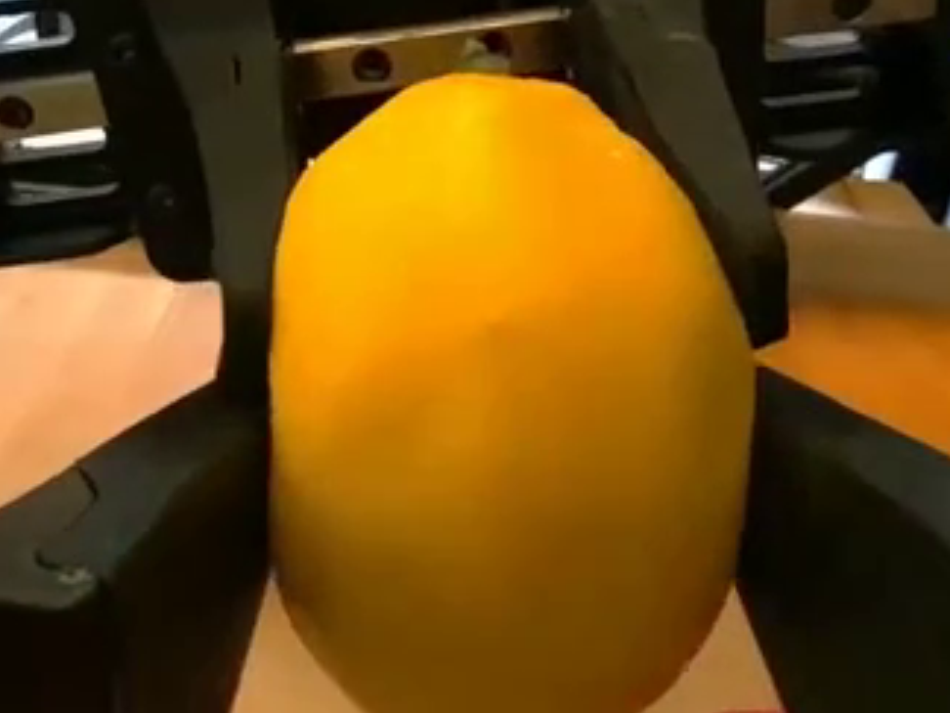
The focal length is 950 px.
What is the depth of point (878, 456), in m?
0.077
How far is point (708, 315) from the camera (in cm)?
8.2
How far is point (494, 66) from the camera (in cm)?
14.9
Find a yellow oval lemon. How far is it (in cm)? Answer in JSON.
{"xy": [514, 356], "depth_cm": 7.6}
